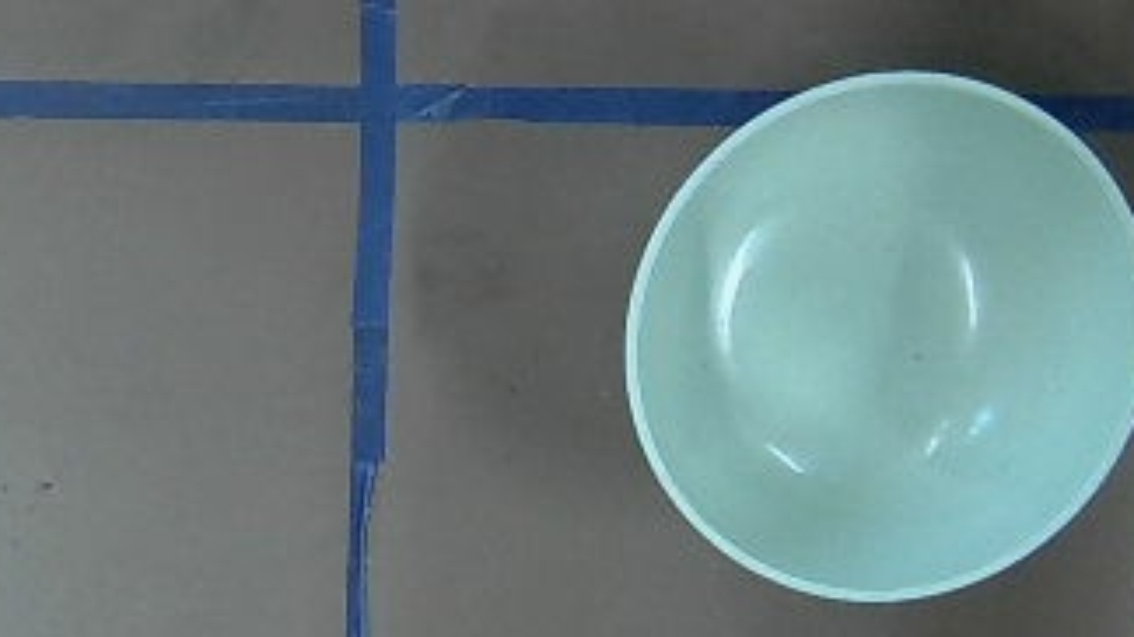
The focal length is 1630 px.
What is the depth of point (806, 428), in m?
0.467
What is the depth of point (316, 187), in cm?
45.7
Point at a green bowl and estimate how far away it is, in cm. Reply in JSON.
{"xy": [890, 299], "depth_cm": 46.1}
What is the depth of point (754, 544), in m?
0.427
